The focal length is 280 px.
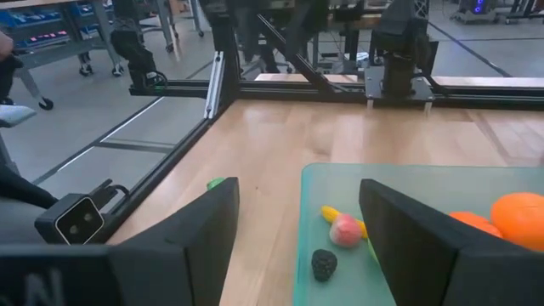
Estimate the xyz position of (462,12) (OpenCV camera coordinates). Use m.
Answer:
(3.309, -2.388, 4.697)

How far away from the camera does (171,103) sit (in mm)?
2978

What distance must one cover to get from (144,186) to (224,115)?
24.5cm

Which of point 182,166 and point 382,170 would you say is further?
point 182,166

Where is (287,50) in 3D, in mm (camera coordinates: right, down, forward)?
(18, -110, 301)

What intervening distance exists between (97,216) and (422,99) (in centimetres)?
54.9

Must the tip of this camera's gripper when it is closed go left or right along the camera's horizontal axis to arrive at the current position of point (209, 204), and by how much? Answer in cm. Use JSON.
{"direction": "left", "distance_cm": 2.9}

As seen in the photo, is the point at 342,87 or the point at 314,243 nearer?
the point at 314,243

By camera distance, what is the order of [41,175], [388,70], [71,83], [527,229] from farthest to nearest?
[71,83] → [41,175] → [388,70] → [527,229]

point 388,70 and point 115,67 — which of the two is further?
point 115,67

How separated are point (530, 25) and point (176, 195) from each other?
6155 millimetres

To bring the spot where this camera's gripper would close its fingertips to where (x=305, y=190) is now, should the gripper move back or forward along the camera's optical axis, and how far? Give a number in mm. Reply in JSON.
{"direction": "forward", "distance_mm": 182}

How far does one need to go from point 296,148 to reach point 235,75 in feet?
0.861

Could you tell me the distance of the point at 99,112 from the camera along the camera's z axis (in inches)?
112.82

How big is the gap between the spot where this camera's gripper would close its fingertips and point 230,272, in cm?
19.3

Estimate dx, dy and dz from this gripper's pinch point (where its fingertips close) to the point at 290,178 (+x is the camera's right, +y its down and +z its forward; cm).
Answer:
(1.6, 2.1, 27.4)

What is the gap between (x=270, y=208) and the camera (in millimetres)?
337

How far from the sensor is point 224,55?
0.590 meters

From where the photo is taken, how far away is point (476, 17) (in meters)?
4.670

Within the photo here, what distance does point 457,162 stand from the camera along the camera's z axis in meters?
0.385

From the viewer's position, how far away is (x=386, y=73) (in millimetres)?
532

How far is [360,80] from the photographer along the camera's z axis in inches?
25.11

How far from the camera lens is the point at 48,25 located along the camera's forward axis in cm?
348.6

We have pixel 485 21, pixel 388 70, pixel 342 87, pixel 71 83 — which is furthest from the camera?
pixel 485 21

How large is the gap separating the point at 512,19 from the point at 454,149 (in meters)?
6.027

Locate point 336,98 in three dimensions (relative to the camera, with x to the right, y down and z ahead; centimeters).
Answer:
(13.7, -11.1, 58.1)

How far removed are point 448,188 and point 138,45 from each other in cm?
65.0
